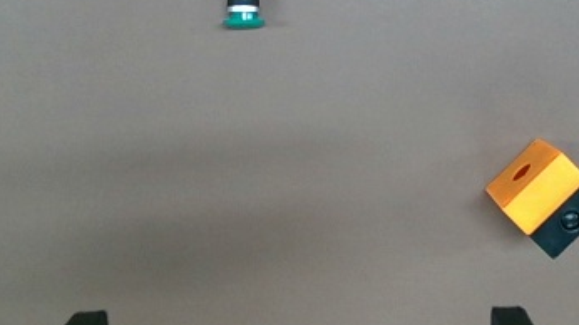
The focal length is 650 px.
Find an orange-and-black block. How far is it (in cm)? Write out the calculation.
Pixel: (546, 195)
Edge pixels: (518, 225), (576, 167)
Size in the image = sqrt((576 - 518)^2 + (225 - 167)^2) = 82 px
Actual size: about 7.1 cm
Distance from the camera = focal length * actual size / size in the image = 650 * 7.1 / 82 = 56.3 cm
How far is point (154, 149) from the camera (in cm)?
63.2
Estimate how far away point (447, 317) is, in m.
0.649
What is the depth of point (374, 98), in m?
0.626
